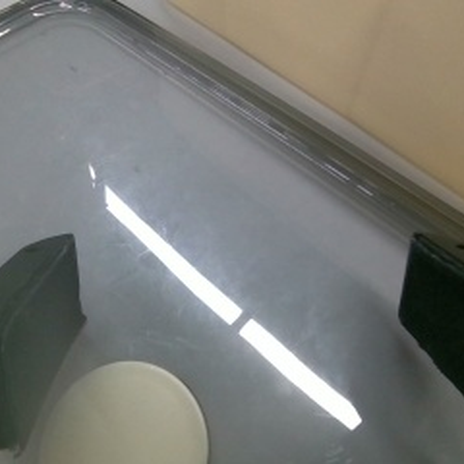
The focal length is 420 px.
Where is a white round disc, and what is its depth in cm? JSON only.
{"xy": [126, 416], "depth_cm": 9.2}
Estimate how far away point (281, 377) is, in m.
0.099
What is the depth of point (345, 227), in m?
0.119
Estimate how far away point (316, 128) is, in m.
0.136
